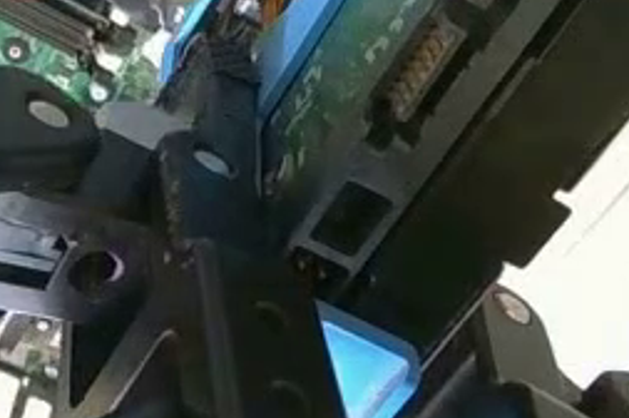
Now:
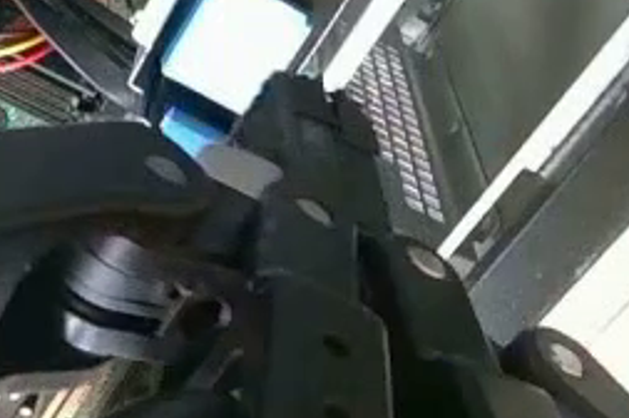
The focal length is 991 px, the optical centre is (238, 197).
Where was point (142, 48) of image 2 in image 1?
out of view
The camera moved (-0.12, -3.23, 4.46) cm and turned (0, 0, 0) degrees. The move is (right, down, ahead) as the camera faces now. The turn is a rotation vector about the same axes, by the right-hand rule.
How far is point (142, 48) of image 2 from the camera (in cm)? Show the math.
Match in image 1: out of view, so can't triangulate
Depth by eye: about 21.4 cm
